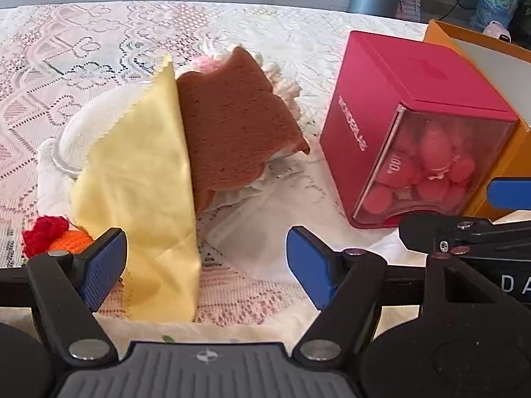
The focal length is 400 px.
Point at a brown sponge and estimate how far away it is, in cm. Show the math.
Position in the image: (238, 123)
Edges: (190, 72), (253, 180)
Apparent size = √((253 - 190)² + (180 - 72)²) = 125 px
True size ≈ 7.3 cm
Depth = focal length × true size / apparent size = 400 × 7.3 / 125 = 23.4 cm
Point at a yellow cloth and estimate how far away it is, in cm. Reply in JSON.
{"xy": [132, 185], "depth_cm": 24.0}
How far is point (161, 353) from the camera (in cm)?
6.1
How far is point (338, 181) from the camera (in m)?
0.328
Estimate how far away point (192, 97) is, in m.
0.231
